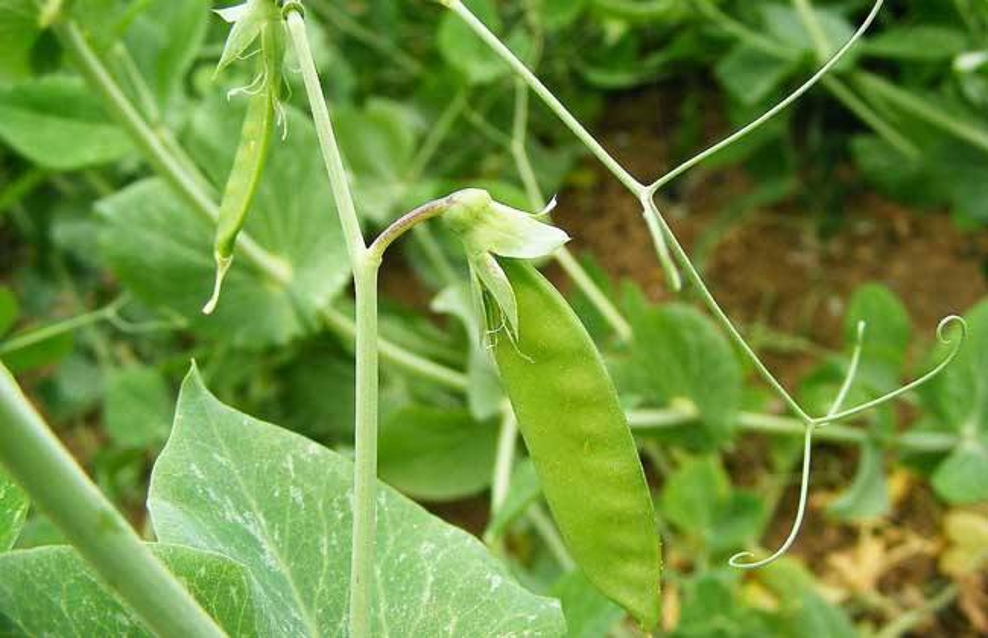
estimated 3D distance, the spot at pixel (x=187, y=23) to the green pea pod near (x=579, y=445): 19.6cm.
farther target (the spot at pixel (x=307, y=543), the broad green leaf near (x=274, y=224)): The broad green leaf near (x=274, y=224).
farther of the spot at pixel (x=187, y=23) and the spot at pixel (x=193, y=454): The spot at pixel (x=187, y=23).
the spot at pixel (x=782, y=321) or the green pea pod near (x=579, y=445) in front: The green pea pod near (x=579, y=445).
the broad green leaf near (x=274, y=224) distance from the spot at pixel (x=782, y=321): 17.5cm.
